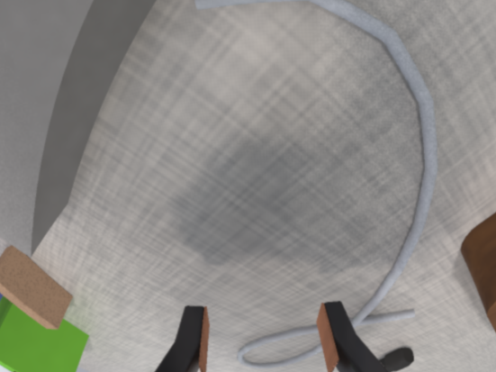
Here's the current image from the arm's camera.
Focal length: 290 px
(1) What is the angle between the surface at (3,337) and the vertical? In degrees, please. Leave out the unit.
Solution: 0
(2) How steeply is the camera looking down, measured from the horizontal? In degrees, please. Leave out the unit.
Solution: 53
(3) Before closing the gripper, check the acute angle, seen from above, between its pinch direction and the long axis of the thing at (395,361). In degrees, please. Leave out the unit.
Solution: 65
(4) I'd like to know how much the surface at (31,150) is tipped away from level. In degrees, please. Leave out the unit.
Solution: 0
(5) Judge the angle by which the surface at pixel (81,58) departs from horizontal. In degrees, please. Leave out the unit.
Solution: 90
